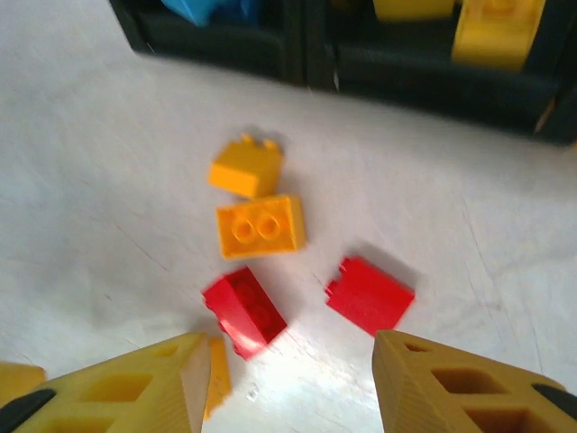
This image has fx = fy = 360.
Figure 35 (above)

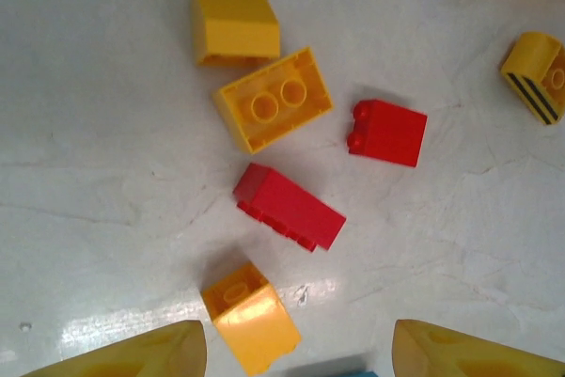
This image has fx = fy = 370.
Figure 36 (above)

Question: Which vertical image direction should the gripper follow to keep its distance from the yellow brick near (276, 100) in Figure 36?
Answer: down

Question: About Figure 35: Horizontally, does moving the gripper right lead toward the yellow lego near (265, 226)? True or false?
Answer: false

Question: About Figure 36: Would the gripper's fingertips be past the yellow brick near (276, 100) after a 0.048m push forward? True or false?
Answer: false

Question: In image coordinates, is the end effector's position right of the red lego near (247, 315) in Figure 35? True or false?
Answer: true

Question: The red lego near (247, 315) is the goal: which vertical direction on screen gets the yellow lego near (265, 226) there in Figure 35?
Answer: down

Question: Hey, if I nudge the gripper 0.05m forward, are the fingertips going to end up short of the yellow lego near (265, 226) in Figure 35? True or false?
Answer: true

